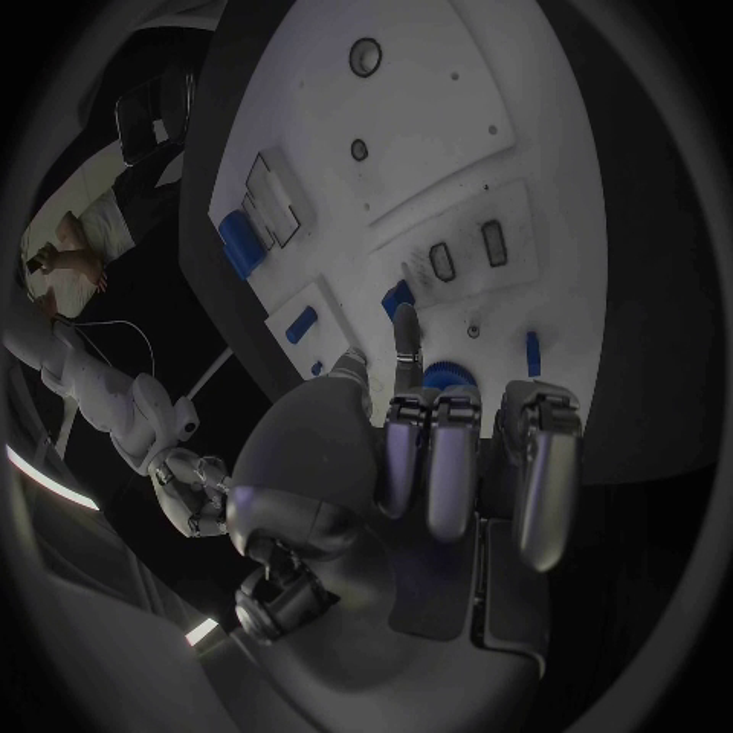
In this image, which is closer: point (x=532, y=260) or point (x=396, y=272)?
A: point (x=396, y=272) B: point (x=532, y=260)
B: point (x=532, y=260)

What is the distance between the camera and point (x=290, y=223)?
A: 8.7 cm B: 27.6 cm C: 15.5 cm
C: 15.5 cm

In this picture, how far from the camera is point (x=220, y=289)?
A: 17.7 cm B: 37.1 cm C: 25.6 cm D: 53.6 cm
B: 37.1 cm

Depth check: which is nearer the camera, point (x=220, y=428) or point (x=413, y=203)?
A: point (x=220, y=428) B: point (x=413, y=203)
B: point (x=413, y=203)

For the log: distance between point (x=532, y=260) and point (x=220, y=428)?
A: 140.6 cm B: 30.4 cm C: 65.4 cm D: 14.1 cm
A: 140.6 cm

Compute the norm of the vector from point (x=396, y=272) to point (x=529, y=281).
A: 9.5 cm B: 2.3 cm C: 4.6 cm D: 19.5 cm
A: 9.5 cm

Could you work out the distance between point (x=290, y=223) and point (x=413, y=203)?
A: 10.2 cm B: 7.1 cm
A: 10.2 cm

Camera-to-point (x=529, y=281) range?
A: 1.2 cm B: 2.5 cm C: 10.5 cm D: 5.1 cm
C: 10.5 cm

